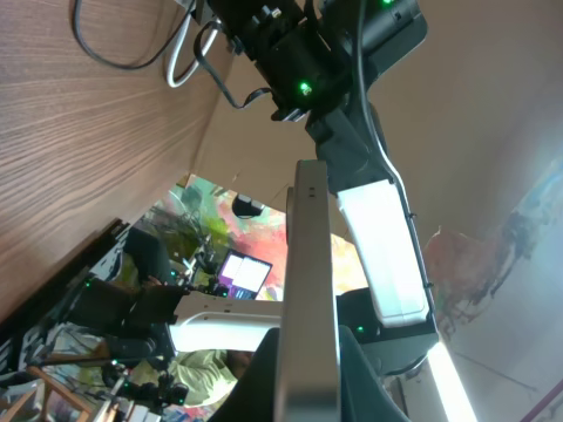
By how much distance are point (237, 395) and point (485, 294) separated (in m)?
3.240

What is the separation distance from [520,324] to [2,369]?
3.275 m

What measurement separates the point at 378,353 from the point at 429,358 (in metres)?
2.661

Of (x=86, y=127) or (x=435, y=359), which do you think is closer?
(x=86, y=127)

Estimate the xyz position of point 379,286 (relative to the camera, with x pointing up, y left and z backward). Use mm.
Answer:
(-77, -100, -379)

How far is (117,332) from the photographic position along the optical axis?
0.476m

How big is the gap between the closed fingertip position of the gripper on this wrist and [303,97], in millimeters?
239

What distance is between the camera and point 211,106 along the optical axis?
86.0cm

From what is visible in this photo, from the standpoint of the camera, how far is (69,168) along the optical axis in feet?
1.285

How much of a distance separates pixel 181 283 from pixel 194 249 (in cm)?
39.7

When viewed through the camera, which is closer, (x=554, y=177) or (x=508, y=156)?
(x=508, y=156)

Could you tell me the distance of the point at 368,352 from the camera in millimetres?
401

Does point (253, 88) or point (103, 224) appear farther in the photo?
point (253, 88)

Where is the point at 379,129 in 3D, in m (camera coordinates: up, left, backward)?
(0.069, -0.083, -0.317)

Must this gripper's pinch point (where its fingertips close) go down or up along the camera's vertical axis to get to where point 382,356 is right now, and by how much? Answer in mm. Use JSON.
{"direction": "down", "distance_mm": 124}

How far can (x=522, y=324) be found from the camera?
2782 mm

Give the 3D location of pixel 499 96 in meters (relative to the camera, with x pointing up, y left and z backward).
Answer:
(0.256, -0.486, -0.813)

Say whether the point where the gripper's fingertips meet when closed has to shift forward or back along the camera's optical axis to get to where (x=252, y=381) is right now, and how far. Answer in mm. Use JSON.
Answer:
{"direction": "back", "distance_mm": 30}

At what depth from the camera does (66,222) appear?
1.453ft

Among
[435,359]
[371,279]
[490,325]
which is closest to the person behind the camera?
[371,279]

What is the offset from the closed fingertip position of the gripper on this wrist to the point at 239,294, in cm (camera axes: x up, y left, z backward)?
(-50.9, 27.0, -239.2)

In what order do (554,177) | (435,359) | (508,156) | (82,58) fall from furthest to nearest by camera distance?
1. (435,359)
2. (554,177)
3. (508,156)
4. (82,58)

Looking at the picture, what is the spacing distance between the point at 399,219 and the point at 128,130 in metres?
0.348

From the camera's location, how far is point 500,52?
2.541 ft

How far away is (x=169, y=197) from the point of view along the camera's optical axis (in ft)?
8.342

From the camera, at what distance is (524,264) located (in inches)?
105.28

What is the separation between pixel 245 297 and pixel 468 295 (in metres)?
1.717
